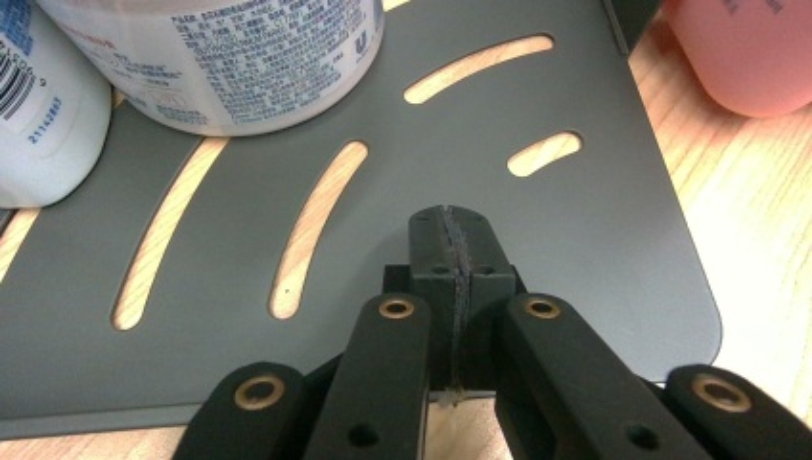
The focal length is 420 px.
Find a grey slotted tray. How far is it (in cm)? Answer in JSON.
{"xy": [586, 221], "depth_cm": 11.5}
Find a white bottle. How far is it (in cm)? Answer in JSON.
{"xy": [54, 91], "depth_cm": 10.7}
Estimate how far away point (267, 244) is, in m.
0.113
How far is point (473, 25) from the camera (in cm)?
14.4
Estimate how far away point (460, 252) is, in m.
0.081
